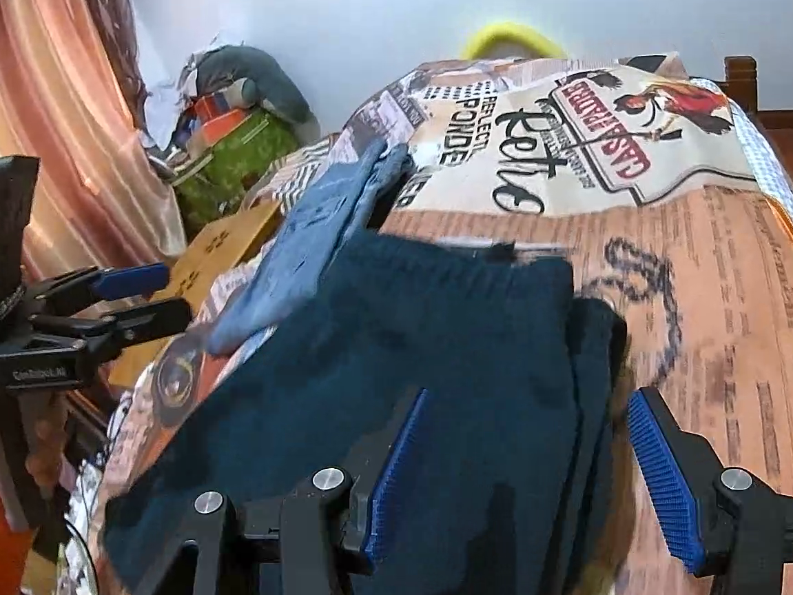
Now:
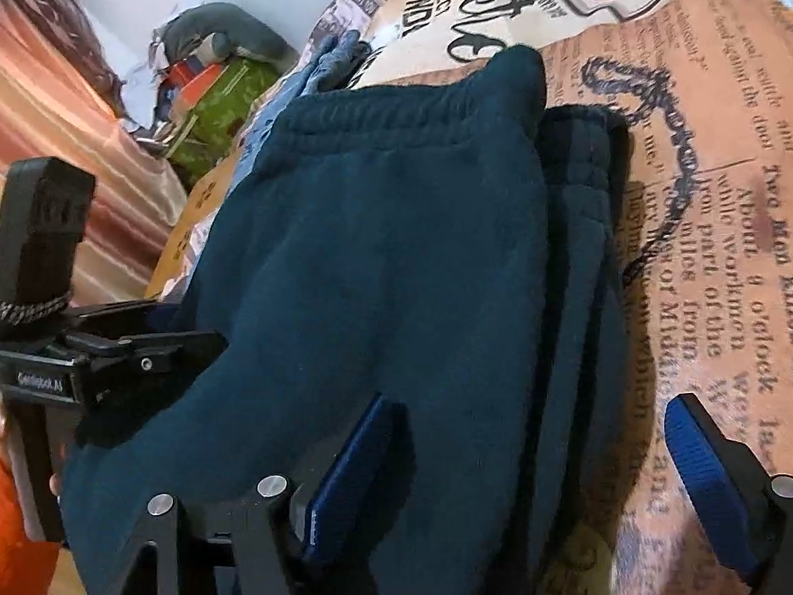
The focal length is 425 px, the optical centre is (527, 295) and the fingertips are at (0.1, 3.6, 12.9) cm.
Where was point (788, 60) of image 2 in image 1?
[758, 261]
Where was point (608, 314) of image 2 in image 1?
[604, 446]
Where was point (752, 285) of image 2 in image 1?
[707, 423]
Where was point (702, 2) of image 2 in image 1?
[704, 204]
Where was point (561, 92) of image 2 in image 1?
[588, 262]
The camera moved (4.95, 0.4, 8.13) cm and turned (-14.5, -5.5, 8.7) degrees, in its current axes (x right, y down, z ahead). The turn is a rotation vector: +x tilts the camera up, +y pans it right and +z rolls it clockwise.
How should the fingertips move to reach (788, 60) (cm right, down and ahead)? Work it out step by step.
Match in image 1: (758, 261)
Lens distortion: too large to triangulate
Depth ≈ 16.9 cm
Right of the camera ≈ 13.9 cm
Down from the camera ≈ -12.5 cm
Offset = (right, down, depth) - fingertips = (13.9, -12.5, 16.9) - (0.1, 3.6, 12.9) = (13.8, -16.1, 4.0) cm
Between the fingers? no
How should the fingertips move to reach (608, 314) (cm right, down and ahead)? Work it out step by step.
Match in image 1: (604, 446)
Lens distortion: too large to triangulate
Depth ≈ 12.7 cm
Right of the camera = (x - centre x) * depth / focal length = (608 - 527) * 12.7 / 425 = 2.4 cm
Down from the camera = (y - centre y) * depth / focal length = (314 - 295) * 12.7 / 425 = 0.6 cm
Offset = (right, down, depth) - fingertips = (2.4, 0.6, 12.7) - (0.1, 3.6, 12.9) = (2.3, -3.0, -0.2) cm
Between the fingers? no
